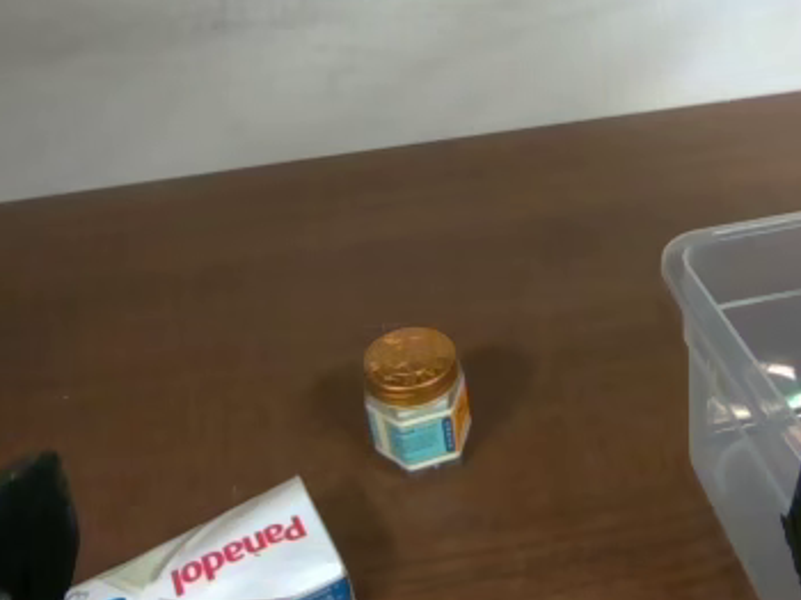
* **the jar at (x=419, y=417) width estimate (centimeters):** 4
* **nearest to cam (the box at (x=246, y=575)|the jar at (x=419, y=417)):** box
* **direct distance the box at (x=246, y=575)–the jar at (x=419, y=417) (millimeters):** 88
